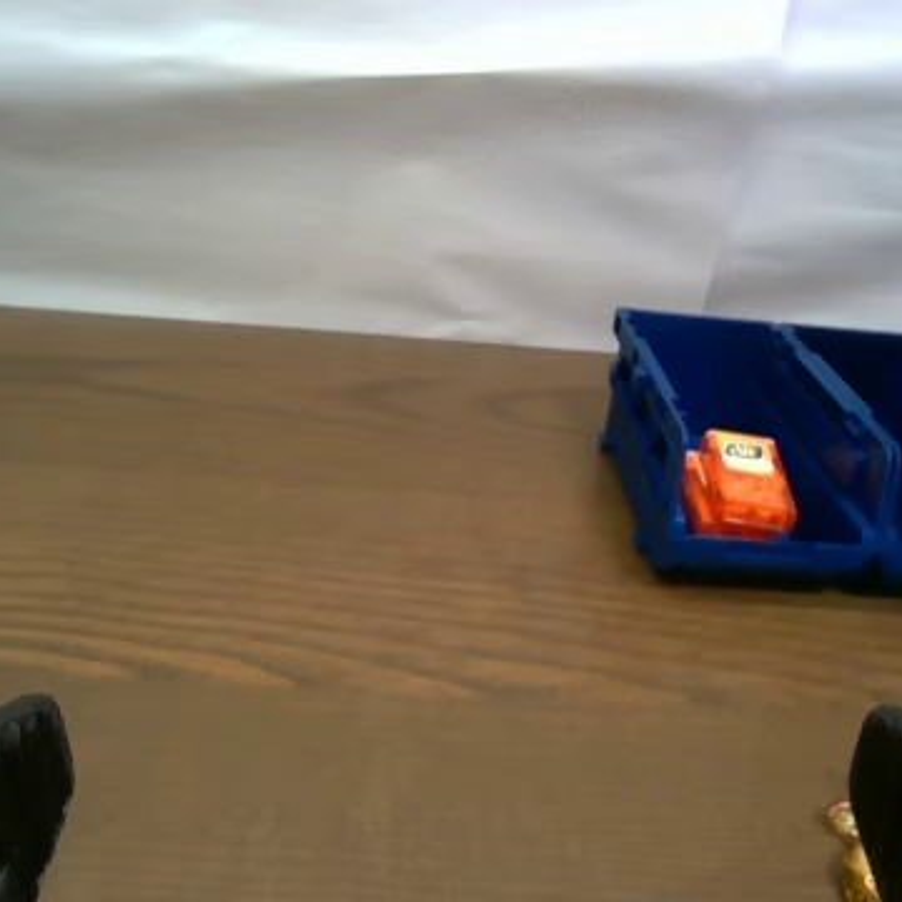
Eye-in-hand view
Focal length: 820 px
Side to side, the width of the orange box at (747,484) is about 40 mm.
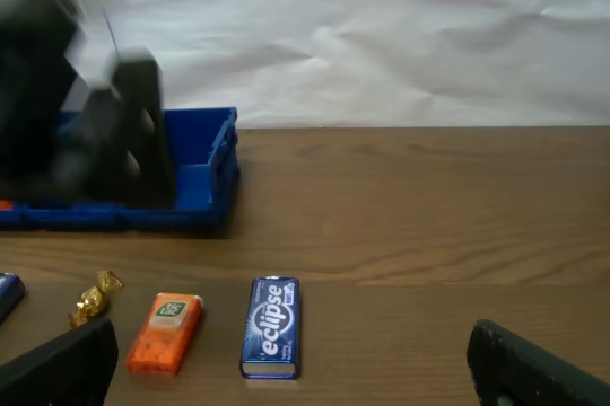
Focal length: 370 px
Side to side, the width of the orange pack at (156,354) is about 38 mm.
